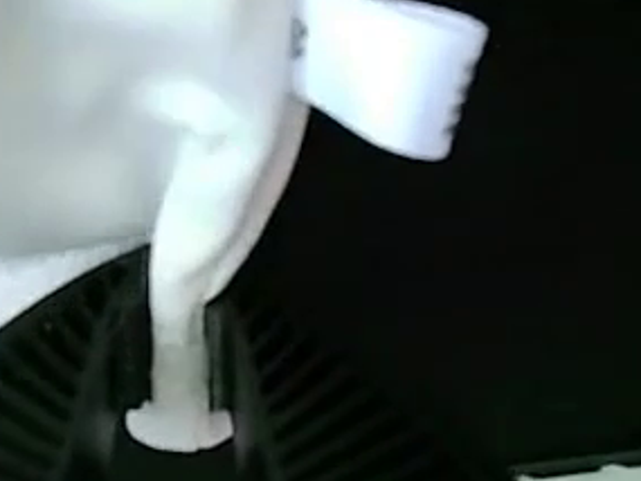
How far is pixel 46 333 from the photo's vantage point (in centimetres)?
13.3

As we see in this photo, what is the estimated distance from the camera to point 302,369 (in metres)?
0.13

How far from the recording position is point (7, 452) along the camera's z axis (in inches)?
4.49

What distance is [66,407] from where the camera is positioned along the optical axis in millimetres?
121

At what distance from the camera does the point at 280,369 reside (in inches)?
5.19

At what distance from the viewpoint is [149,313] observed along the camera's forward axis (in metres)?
0.15

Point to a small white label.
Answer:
(392,66)
